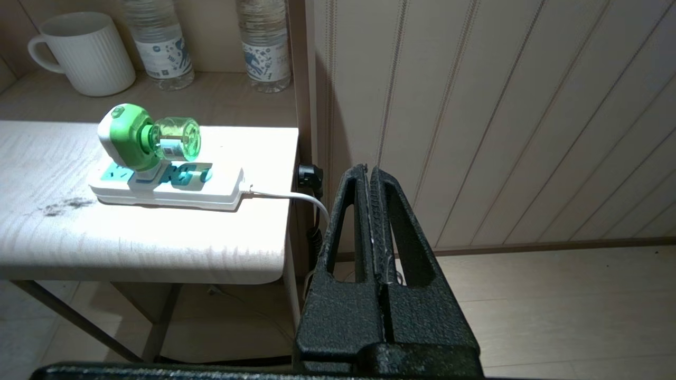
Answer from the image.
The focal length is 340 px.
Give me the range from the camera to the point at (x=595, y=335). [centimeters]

91.8 cm

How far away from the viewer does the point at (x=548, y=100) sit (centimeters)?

68.8 cm

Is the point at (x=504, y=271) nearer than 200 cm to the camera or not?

yes

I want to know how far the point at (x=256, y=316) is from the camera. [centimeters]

97.6 cm

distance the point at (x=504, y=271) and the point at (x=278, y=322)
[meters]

0.701 m

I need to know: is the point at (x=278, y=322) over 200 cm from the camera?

no

